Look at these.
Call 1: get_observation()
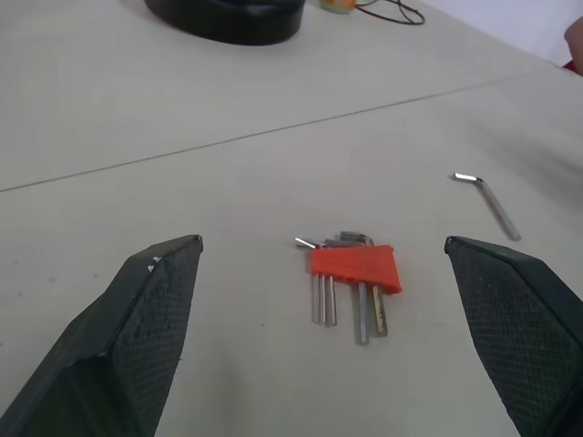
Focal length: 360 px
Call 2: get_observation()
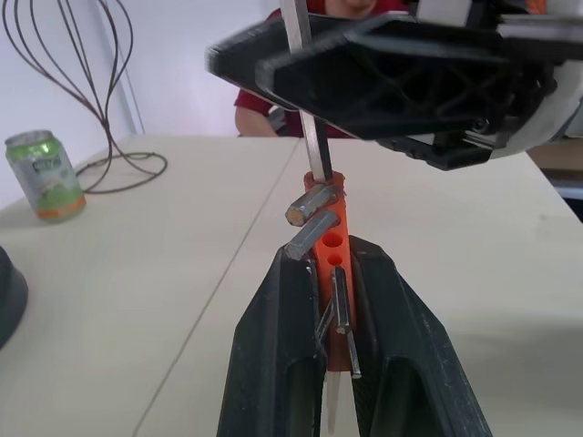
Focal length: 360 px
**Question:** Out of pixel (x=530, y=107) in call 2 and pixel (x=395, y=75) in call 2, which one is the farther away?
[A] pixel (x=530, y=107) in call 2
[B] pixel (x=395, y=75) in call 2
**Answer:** [A]

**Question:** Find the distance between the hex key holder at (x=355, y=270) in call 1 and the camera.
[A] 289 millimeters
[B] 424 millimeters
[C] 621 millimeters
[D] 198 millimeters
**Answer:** [D]

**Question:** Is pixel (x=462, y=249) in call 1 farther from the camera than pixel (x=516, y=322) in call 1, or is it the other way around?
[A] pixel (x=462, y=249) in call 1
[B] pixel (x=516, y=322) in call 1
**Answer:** [A]

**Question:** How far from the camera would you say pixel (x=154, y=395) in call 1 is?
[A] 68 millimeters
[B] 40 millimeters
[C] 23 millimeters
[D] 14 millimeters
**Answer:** [A]

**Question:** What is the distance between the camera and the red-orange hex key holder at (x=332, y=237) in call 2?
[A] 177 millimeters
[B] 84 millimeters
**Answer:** [B]

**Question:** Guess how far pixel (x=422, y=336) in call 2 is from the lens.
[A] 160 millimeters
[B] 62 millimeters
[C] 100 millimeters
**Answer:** [B]

